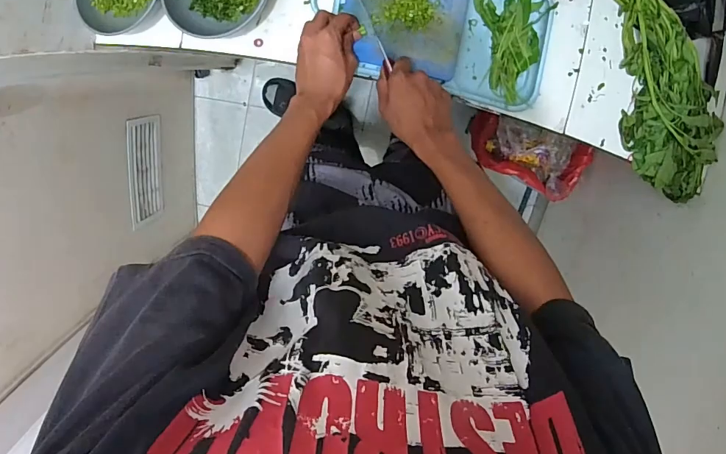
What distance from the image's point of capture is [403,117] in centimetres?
54.7

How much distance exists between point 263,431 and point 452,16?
56.6cm

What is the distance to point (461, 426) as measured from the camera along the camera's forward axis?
253 mm

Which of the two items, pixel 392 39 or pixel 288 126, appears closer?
pixel 288 126

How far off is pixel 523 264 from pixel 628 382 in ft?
0.497

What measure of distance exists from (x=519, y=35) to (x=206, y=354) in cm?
57.2

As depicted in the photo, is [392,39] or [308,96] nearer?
[308,96]

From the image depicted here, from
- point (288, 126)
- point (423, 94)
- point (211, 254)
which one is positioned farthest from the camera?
point (423, 94)

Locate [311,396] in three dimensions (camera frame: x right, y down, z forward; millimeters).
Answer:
(-29, 99, 251)

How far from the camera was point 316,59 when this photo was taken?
0.523 metres

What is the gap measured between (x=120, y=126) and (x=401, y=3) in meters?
0.828

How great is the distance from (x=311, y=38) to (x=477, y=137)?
754 mm

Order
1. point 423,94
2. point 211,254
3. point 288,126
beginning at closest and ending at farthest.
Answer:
point 211,254, point 288,126, point 423,94

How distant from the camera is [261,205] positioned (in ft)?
1.335

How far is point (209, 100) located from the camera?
149.2cm

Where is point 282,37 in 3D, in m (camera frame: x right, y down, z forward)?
(-0.111, -0.283, 0.624)

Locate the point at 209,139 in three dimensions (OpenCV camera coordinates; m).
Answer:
(-0.543, -0.323, 1.548)

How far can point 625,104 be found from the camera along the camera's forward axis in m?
0.614

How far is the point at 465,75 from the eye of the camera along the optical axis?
620 millimetres

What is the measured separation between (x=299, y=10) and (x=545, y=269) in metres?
0.485

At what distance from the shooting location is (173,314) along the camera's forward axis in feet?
0.973

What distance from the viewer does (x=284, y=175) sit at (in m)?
0.435

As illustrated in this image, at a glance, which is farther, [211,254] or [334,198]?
[334,198]
